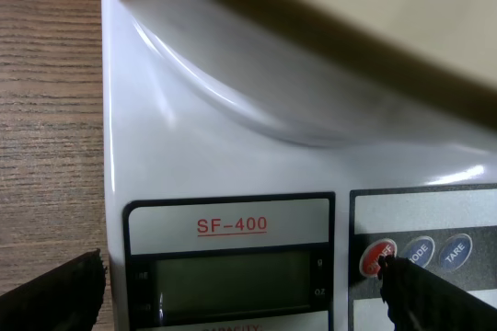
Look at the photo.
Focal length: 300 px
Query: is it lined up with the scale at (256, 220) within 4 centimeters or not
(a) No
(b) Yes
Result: (b) Yes
